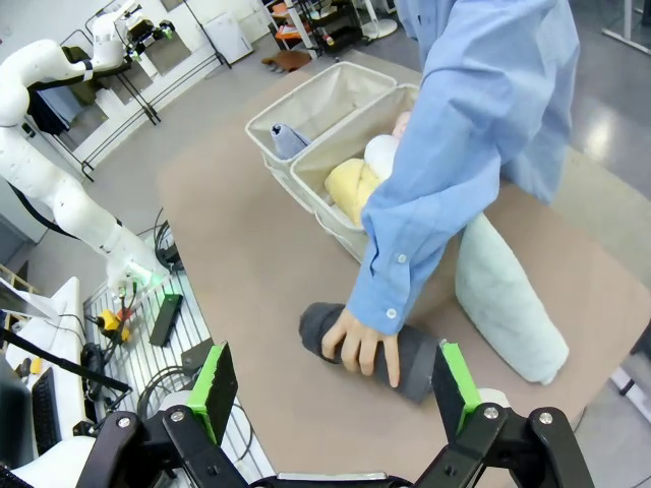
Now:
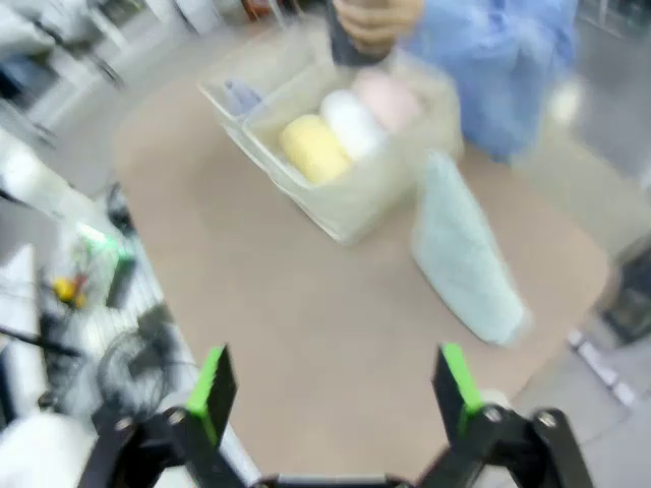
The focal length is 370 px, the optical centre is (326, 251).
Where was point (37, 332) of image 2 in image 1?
[77, 362]
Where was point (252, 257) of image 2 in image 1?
[298, 299]
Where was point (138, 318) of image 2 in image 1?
[182, 356]
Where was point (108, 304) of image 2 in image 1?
[151, 340]
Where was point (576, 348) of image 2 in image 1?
[624, 392]
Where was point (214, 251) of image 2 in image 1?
[260, 292]
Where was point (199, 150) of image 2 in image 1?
[247, 193]
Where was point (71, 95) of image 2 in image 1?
[115, 133]
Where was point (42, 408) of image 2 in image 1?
[76, 435]
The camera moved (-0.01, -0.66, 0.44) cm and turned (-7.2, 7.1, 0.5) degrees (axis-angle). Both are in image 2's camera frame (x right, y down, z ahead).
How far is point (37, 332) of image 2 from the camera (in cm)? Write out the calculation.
In image 1: (77, 362)
Lens distortion: too large to triangulate
Estimated depth ≈ 80.4 cm
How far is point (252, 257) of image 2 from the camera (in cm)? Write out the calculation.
In image 1: (298, 299)
Lens distortion: small
With the camera's turn undone = (298, 299) rotated by (7.2, -7.1, -0.5) degrees = (252, 253)
Parallax in y = 253 - 257 = -4 px, too small to triangulate
Estimated depth ≈ 61.6 cm
